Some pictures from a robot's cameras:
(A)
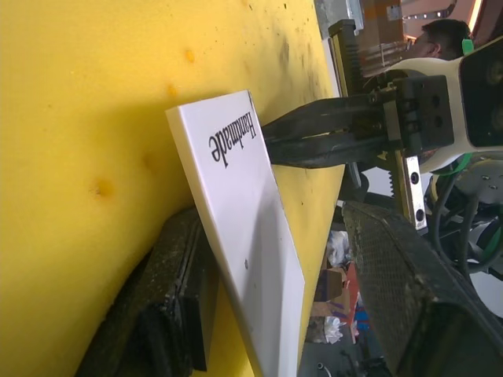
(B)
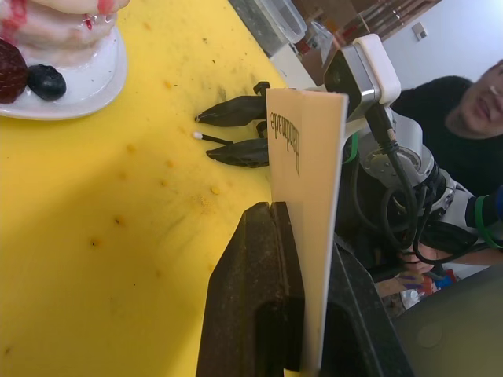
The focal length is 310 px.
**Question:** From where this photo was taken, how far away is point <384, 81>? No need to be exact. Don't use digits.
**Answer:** one hundred eighty-nine millimetres

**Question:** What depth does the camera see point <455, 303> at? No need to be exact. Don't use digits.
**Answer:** two hundred seven millimetres

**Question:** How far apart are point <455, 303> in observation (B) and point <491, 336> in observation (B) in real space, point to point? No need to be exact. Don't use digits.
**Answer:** thirty-four millimetres

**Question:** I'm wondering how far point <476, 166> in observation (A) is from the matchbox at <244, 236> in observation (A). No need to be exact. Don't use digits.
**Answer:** two hundred forty-two millimetres

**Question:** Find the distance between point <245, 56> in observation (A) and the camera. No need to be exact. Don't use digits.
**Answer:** one hundred thirty-nine millimetres

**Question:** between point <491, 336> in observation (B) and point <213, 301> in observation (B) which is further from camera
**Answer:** point <491, 336> in observation (B)

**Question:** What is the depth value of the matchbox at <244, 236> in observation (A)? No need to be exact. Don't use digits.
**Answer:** seventy-four millimetres

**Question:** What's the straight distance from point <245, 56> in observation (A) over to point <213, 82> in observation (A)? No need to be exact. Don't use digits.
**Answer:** thirty-nine millimetres

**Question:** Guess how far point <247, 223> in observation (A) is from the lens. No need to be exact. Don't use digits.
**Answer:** seventy-seven millimetres

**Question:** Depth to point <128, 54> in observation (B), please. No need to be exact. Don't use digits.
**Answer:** one hundred eighty-nine millimetres

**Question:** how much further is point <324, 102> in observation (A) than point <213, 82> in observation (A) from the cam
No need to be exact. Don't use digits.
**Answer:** thirty-one millimetres

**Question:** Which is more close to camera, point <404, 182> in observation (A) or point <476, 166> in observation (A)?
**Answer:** point <404, 182> in observation (A)

